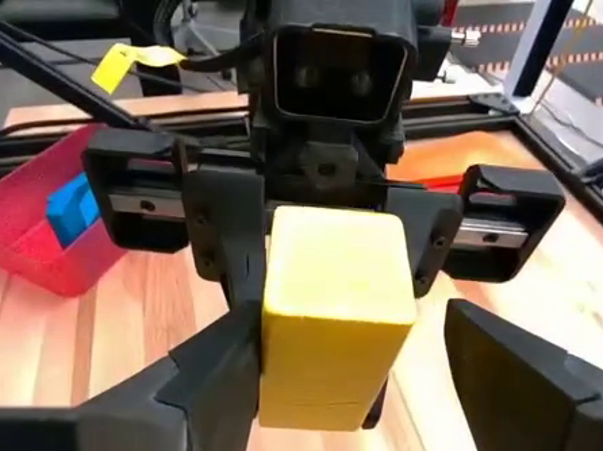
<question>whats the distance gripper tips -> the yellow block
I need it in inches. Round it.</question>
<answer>around 1 in</answer>
